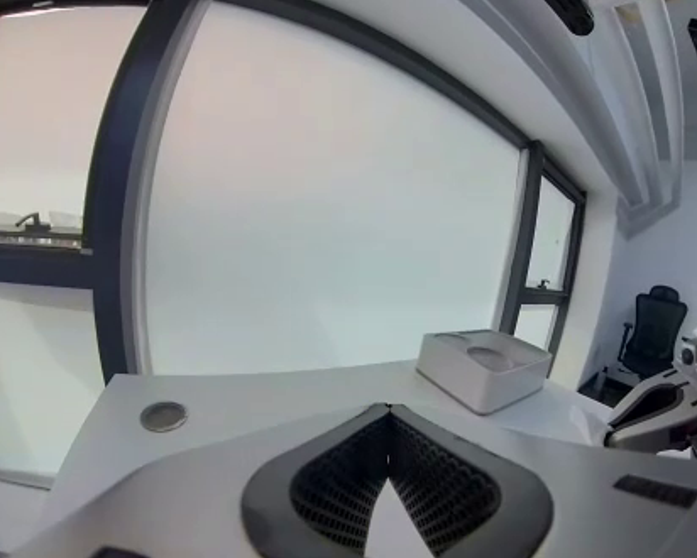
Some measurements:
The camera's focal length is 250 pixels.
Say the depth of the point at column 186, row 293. 27.0 inches
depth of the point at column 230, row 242 28.1 inches
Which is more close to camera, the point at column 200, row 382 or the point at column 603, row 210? the point at column 200, row 382
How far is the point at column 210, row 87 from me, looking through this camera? 23.3 inches
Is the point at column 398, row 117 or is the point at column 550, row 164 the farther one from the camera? the point at column 550, row 164
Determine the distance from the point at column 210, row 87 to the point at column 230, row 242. 17.8 inches
